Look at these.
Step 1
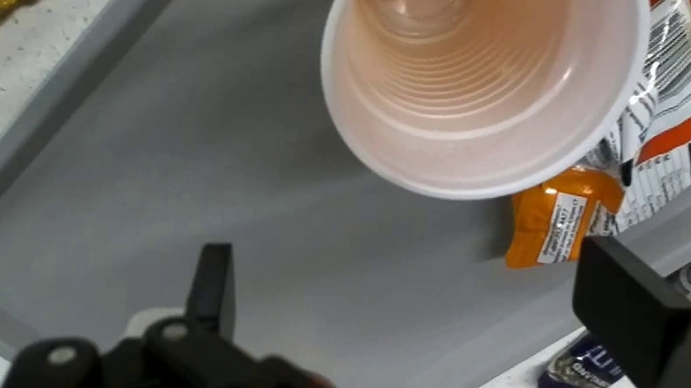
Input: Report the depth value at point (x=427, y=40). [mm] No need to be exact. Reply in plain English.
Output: About 299 millimetres.
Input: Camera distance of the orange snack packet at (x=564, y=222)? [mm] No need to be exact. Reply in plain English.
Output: 315 millimetres.
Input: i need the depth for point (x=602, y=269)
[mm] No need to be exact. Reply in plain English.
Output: The depth is 154 millimetres.
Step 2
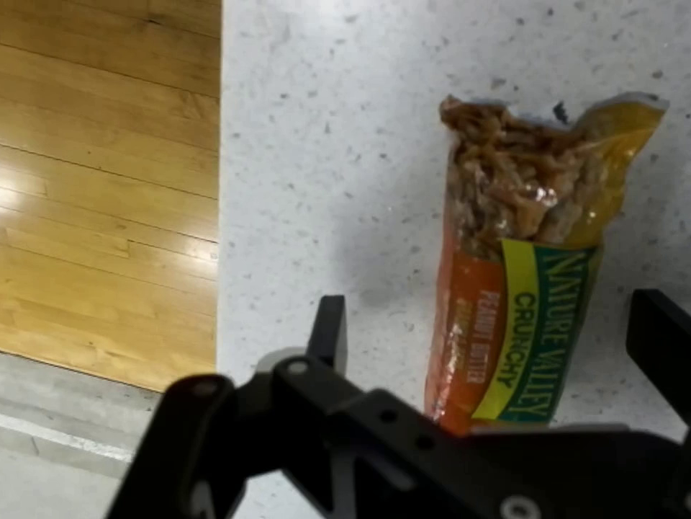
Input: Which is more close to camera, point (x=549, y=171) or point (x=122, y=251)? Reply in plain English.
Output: Looks like point (x=549, y=171).
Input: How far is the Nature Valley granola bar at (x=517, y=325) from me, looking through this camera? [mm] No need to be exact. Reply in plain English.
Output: Maybe 139 millimetres.
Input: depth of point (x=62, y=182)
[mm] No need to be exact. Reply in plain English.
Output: It's about 1338 millimetres away.
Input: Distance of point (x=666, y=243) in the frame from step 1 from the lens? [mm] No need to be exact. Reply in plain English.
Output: Approximately 357 millimetres.
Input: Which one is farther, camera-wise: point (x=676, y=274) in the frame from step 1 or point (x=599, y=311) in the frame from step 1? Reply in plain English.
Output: Point (x=676, y=274) in the frame from step 1 sits farther back.
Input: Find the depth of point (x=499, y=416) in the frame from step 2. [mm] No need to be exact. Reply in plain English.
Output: 160 millimetres.
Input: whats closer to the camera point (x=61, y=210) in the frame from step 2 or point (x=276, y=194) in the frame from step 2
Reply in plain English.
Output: Point (x=276, y=194) in the frame from step 2 is nearer the lens.
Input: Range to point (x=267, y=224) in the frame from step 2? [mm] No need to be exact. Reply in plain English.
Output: The depth is 172 millimetres.
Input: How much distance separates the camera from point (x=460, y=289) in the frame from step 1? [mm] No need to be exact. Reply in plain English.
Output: Close to 385 millimetres.
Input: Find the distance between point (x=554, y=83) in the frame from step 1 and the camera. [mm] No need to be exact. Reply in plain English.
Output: Roughly 229 millimetres.
